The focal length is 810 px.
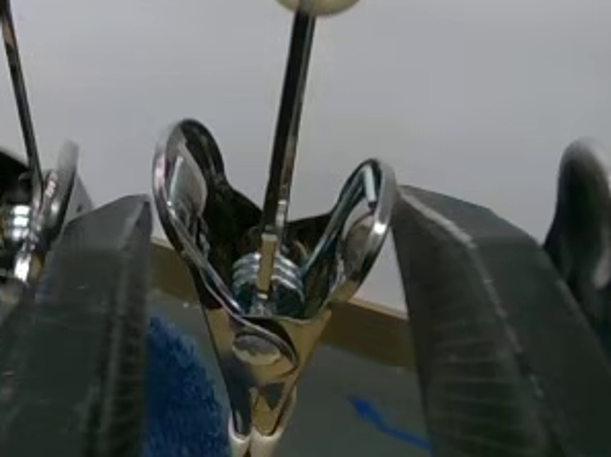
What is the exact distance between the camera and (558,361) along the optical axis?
7.2 cm

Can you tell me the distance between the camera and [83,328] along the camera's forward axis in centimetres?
7.0

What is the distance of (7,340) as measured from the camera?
70 millimetres

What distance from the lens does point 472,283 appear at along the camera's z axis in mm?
81

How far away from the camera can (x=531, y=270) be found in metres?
0.08

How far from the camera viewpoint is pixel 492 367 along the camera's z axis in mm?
75

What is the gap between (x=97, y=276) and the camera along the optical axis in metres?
0.08
